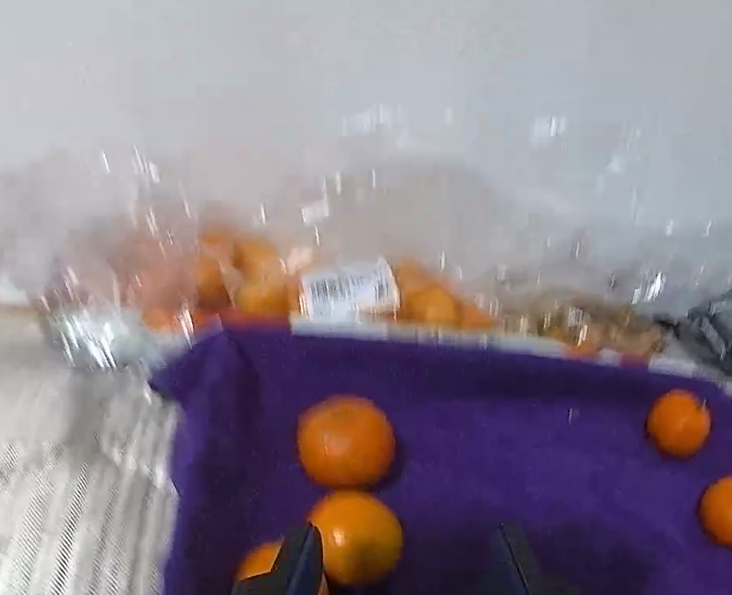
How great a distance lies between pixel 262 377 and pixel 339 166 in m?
0.175

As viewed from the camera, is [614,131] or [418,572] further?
[614,131]

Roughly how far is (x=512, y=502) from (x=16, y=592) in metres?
0.220

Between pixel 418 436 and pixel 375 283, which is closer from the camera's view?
pixel 418 436

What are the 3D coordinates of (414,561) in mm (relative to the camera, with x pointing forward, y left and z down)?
(169, -18, 101)

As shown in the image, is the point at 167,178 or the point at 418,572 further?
the point at 167,178

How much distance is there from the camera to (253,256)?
11.99 inches

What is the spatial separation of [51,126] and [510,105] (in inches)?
14.10

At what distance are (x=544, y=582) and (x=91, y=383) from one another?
0.243m

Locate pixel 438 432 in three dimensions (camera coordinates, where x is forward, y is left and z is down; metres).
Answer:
(0.239, -0.036, 0.067)

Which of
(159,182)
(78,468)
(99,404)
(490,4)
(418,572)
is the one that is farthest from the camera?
(490,4)

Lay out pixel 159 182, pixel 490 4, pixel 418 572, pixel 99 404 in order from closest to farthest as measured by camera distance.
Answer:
1. pixel 418 572
2. pixel 99 404
3. pixel 159 182
4. pixel 490 4

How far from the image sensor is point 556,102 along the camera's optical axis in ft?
1.220

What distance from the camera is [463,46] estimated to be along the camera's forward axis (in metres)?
0.346

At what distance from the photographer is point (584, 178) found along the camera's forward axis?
34.4cm

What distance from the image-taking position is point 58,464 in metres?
0.188

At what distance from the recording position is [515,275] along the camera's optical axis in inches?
13.16

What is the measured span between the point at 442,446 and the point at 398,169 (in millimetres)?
201

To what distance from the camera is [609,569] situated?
173 millimetres

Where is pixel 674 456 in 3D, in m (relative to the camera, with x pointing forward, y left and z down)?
(0.244, -0.187, 0.088)

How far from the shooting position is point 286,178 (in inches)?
13.59

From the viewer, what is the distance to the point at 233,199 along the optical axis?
0.337 metres

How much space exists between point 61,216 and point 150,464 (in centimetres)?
16.6
